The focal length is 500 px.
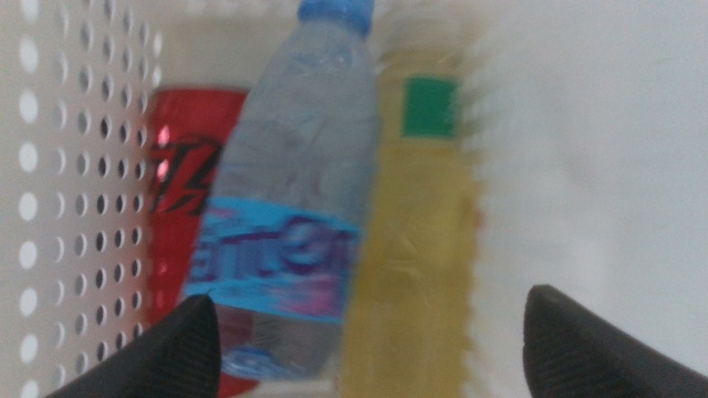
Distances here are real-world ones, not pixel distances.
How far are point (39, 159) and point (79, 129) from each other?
0.091 ft

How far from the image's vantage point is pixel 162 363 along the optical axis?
0.292 feet

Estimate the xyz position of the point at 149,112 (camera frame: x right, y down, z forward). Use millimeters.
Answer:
(-100, -43, 248)

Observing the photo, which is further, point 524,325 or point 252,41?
point 252,41

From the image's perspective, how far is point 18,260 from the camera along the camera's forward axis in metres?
0.158

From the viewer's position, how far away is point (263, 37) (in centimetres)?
26.9

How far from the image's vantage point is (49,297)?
17.4 centimetres

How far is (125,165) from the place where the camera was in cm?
22.9

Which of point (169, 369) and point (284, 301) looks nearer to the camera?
point (169, 369)

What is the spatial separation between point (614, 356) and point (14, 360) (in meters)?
0.162

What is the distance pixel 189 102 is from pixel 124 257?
0.081 m

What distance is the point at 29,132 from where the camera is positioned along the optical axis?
0.535ft

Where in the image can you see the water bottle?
(290, 188)

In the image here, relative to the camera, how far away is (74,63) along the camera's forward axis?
19.0cm

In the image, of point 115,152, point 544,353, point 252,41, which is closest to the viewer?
point 544,353

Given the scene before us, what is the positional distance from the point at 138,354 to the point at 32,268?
0.102 meters

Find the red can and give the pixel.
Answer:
(189, 166)

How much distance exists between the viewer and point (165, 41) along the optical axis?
26.2cm

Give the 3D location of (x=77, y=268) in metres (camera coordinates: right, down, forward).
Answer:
(-0.106, 0.026, 0.193)
